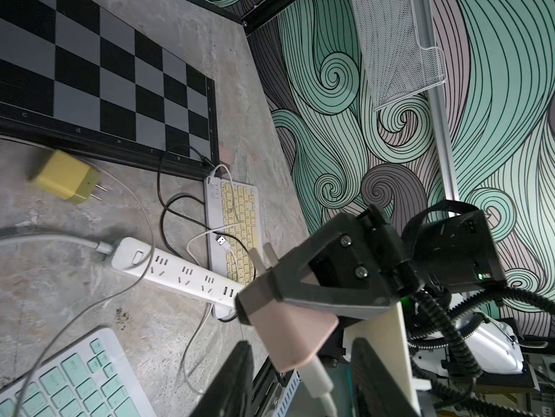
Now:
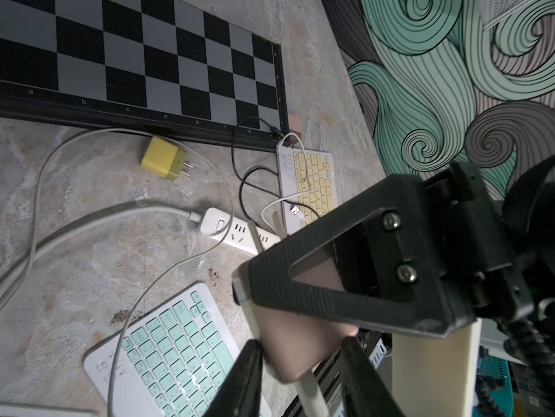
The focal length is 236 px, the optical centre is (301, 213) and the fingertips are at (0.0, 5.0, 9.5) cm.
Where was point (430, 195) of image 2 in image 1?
[362, 225]
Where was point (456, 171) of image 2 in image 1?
[374, 210]
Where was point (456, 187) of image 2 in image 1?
[374, 220]
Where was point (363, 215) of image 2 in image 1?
[330, 237]
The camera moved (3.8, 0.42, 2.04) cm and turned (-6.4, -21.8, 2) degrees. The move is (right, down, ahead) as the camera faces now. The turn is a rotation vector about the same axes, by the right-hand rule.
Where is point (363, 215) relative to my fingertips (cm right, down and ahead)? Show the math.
In image 1: (330, 237)
Lens distortion: small
Corrected for the turn = (330, 237) rotated by (6.4, 21.8, -2) degrees = (431, 209)
Disparity in x = 431 - 363 = 68 px
Pixels from centre = 431 - 301 = 130 px
Depth = (focal length · move right - pixels from centre · move ahead) / disparity = (236 · 3.8 - 130 · 2.04) / 68 = (896.8 - 265.2) / 68 = 631.6 / 68 = 9.3 cm
Right of the camera = (x - centre x) · depth / focal length = (363 - 301) · 9.3 / 236 = 2.4 cm
Down from the camera = (y - centre y) · depth / focal length = (215 - 213) · 9.3 / 236 = 0.1 cm
Offset = (right, down, depth) - fingertips = (2.4, 0.1, 9.3) - (0.0, 5.0, 9.5) = (2.4, -4.9, -0.2) cm
Would the fingertips close on that exact spot? no
